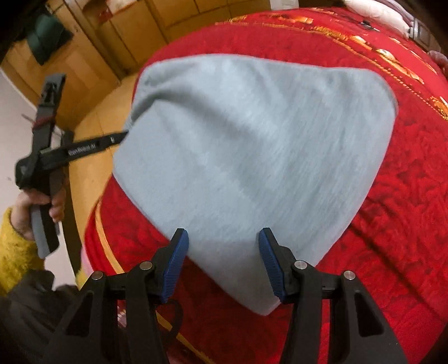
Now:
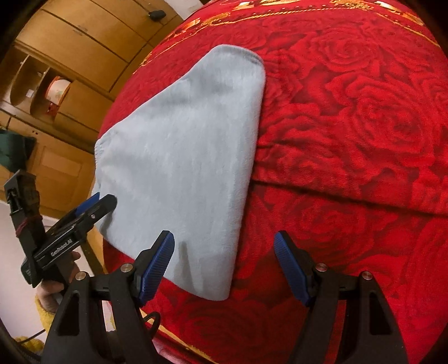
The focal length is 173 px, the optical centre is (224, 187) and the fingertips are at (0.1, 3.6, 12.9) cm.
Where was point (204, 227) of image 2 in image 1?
[298, 237]
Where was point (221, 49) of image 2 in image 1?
[377, 80]
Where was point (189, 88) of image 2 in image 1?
[325, 84]
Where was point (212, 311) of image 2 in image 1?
[241, 322]
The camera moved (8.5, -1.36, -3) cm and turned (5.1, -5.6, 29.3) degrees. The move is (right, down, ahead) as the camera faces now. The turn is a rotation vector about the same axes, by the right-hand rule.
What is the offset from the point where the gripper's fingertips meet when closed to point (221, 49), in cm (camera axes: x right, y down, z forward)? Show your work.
In image 1: (377, 80)
Lens distortion: too large to triangulate
Depth by eye ≈ 11.8 cm
Right of the camera ≈ -0.3 cm
Down from the camera ≈ -12.4 cm
From the fingertips = (right, down, depth) − fingertips = (-0.3, -12.4, 11.8) − (0.1, 3.6, 12.9) = (-0.4, -16.0, -1.1) cm
If I closed now, would that point be between the fingertips? no
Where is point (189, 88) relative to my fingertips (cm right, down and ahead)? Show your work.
In image 1: (325, 84)
Lens distortion: too large to triangulate
Depth by eye ≈ 15.2 cm
Right of the camera ≈ -3.6 cm
Down from the camera ≈ -10.1 cm
From the fingertips = (right, down, depth) − fingertips = (-3.6, -10.1, 15.2) − (0.1, 3.6, 12.9) = (-3.7, -13.7, 2.3) cm
If I closed now, would that point be between the fingertips? no
